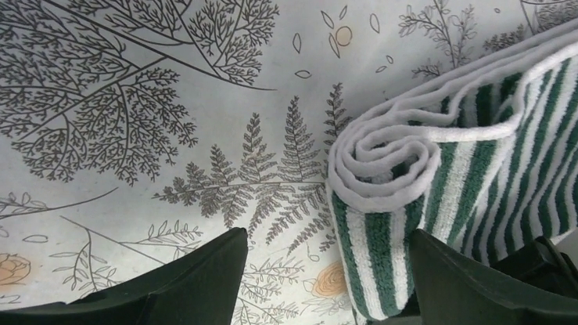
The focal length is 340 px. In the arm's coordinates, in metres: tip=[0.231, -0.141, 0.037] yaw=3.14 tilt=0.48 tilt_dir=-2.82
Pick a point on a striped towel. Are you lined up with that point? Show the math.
Striped towel: pixel (459, 162)
Spot straight below the gripper: (300, 191)
Error right in the picture: about 0.061 m
Error up in the picture: about 0.026 m
Picture right, in the arm's axes = (cos(yaw), sin(yaw)) = (cos(3.14), sin(3.14)) = (-1.000, 0.002)
Picture up, in the arm's axes = (-sin(yaw), cos(yaw)) = (-0.002, -1.000)
Move = error right * picture right + error up * picture up = 0.061 * (-1.000, 0.002) + 0.026 * (-0.002, -1.000) = (-0.061, -0.026) m
Goal = tip + move = (0.231, -0.141) + (-0.061, -0.026) = (0.170, -0.167) m
Distance to move = sqrt((-0.061)^2 + (-0.026)^2) = 0.066 m
Lined up (within 0.02 m)? 0.066 >= 0.02, so no
